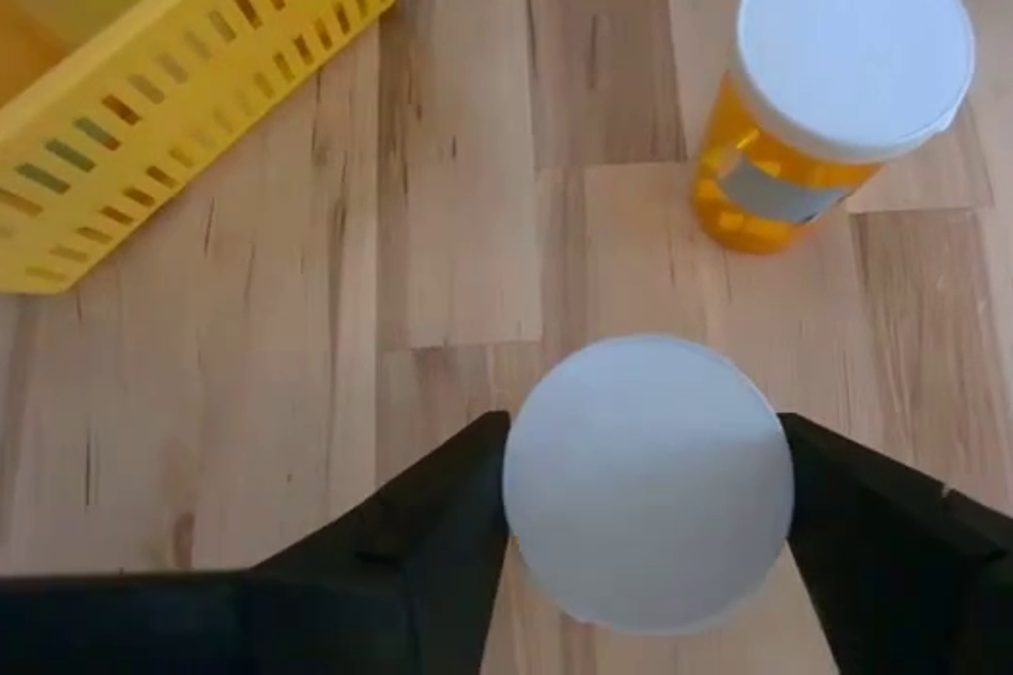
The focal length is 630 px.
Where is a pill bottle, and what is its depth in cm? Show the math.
Position in the image: (853, 56)
Edges: (711, 116), (954, 116)
Span in pixels = 954 − 711 = 243 px
Physical span ≈ 4.7 cm
Distance from the camera = focal length × physical span / span in pixels = 630 × 4.7 / 243 = 12.2 cm
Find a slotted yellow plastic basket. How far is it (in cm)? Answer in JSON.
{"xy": [99, 143], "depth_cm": 13.4}
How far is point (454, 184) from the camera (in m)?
0.175
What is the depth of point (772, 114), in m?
0.112
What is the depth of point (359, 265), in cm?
16.9
